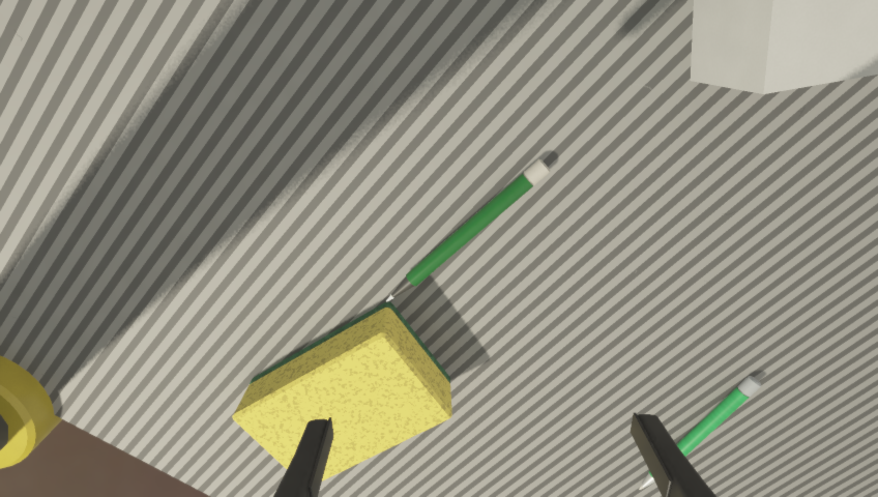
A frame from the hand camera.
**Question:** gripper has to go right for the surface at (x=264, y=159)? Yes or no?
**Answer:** no

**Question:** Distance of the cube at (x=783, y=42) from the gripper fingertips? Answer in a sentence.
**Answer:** From the fingertips, the distance to the cube at (x=783, y=42) comes to 18.3 centimeters.

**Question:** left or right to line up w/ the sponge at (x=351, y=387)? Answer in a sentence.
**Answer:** For alignment with the sponge at (x=351, y=387), the direction of travel is left.

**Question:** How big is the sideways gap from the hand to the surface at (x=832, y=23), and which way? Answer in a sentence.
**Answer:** Taken left-right from the claw, the surface at (x=832, y=23) is located 13.7 centimeters right.

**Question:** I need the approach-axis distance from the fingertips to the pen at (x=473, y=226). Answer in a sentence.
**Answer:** The axial distance from the jaws to the pen at (x=473, y=226) is 14.7 centimeters.

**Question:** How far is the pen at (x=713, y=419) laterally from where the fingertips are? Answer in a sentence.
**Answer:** The lateral offset of the pen at (x=713, y=419) from the gripper fingertips is 17.8 centimeters right.

